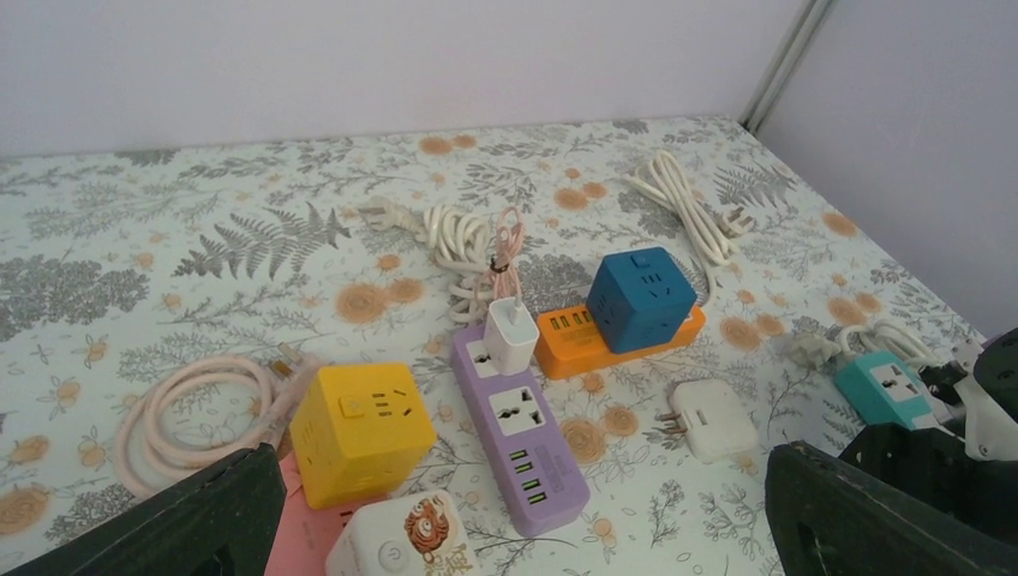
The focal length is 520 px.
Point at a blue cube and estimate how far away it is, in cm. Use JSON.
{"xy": [641, 299], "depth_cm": 39.1}
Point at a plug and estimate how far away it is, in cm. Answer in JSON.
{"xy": [510, 327], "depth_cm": 37.7}
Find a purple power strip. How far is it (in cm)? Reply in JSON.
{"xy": [542, 483], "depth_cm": 34.6}
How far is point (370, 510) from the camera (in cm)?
25.3
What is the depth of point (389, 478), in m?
0.31
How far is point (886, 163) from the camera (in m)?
0.68
